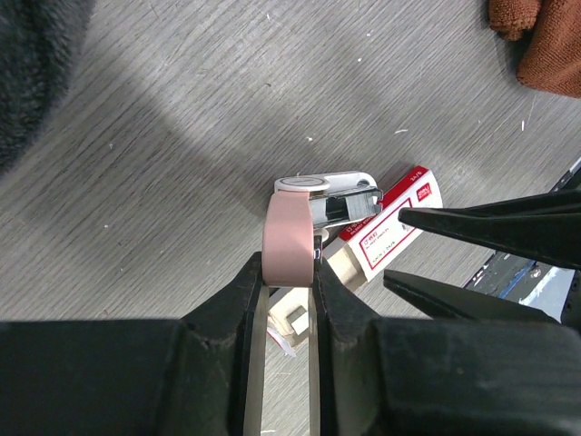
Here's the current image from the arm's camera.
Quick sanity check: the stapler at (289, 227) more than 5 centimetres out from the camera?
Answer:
Yes
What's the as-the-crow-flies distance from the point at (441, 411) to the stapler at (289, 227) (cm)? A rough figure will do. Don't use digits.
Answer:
Eight centimetres
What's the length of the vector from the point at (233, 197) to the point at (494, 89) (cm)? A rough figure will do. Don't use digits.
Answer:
Nineteen centimetres
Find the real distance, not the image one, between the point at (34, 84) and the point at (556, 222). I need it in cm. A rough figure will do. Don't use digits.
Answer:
Fourteen centimetres
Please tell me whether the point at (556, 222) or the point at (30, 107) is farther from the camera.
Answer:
The point at (556, 222)
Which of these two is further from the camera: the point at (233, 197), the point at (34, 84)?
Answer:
The point at (233, 197)
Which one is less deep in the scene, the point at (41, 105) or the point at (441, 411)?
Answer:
The point at (441, 411)
